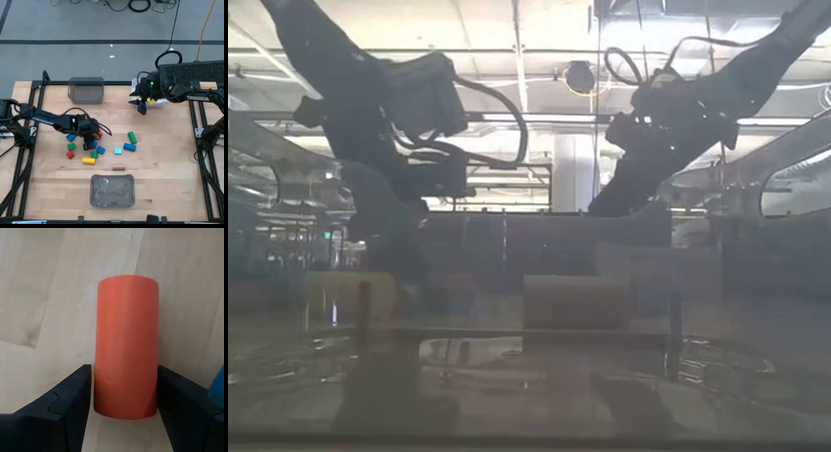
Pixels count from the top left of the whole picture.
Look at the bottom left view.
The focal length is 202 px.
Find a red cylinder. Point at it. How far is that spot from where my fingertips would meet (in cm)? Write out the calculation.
Where the fingertips would meet: pixel (122, 377), depth ≈ 11.0 cm
Red cylinder: pixel (126, 327), depth ≈ 8.1 cm
Ahead = object depth − fingertip depth = 8.1 − 11.0 = -2.9 cm
Right of the fingertips ≈ -0.1 cm
Down from the fingertips ≈ -2.5 cm
Distance = √(ahead² + right² + down²) = √((-2.9)² + (-0.1)² + (-2.5)²) = 3.8 cm
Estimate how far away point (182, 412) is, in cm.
7.5
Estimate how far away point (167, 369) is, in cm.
9.7
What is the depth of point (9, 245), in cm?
11.3
